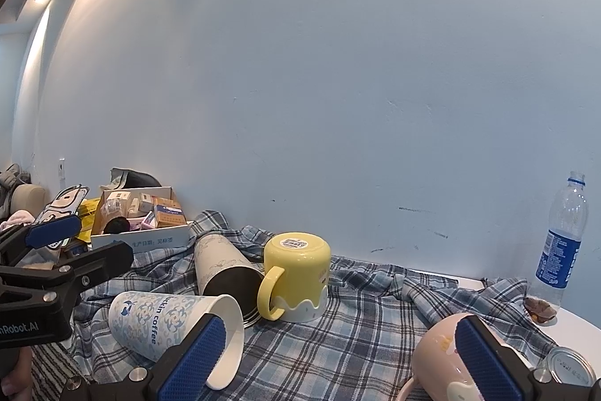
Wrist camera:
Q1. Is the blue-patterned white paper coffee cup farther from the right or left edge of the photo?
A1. Right

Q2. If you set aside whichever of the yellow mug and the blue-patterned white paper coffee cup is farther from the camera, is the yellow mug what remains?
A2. No

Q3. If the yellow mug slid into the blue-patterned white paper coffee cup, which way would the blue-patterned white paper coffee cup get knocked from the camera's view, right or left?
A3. Left

